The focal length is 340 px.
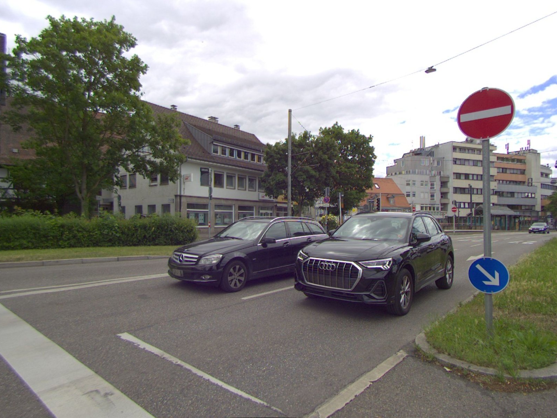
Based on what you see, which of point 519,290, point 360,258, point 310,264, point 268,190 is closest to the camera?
point 360,258

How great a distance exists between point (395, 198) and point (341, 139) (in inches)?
1868

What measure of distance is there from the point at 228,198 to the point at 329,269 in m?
29.0

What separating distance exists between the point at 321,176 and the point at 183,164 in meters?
12.5

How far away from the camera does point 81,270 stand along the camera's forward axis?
8071mm

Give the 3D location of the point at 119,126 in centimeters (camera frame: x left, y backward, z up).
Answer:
(1135, -2410, 566)

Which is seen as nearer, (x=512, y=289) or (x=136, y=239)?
(x=512, y=289)

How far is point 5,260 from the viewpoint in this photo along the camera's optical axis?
28.9 ft

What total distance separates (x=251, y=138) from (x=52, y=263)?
113 ft

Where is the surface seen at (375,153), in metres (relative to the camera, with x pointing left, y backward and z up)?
(-10.22, -36.73, 5.67)

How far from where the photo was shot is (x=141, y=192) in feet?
105

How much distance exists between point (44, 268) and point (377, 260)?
789cm

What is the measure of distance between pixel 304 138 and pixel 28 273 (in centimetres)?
2694

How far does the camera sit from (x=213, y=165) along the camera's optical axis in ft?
106

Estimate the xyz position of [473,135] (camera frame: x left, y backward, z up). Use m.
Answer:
(-2.38, -4.28, 0.86)

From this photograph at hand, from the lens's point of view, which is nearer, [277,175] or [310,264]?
[310,264]

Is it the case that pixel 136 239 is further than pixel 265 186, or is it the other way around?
pixel 265 186

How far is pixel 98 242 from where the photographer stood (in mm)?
15356

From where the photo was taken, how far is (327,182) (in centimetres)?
3404

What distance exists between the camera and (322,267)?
5.49 m

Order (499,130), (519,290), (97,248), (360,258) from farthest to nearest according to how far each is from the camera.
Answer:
(97,248), (519,290), (360,258), (499,130)

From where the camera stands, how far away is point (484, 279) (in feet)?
13.7

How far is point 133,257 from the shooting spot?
419 inches
